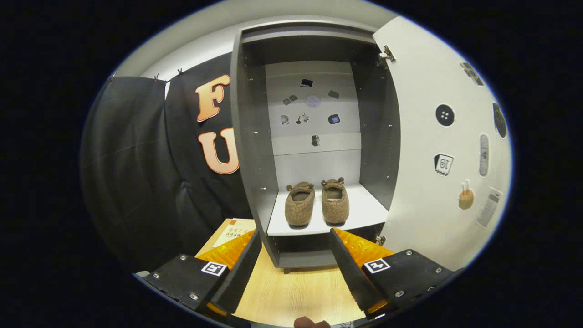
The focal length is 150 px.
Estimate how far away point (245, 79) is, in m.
0.256
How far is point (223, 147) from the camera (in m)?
0.720
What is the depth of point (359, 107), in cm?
48.0
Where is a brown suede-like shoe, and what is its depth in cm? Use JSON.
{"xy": [334, 196], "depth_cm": 39.6}
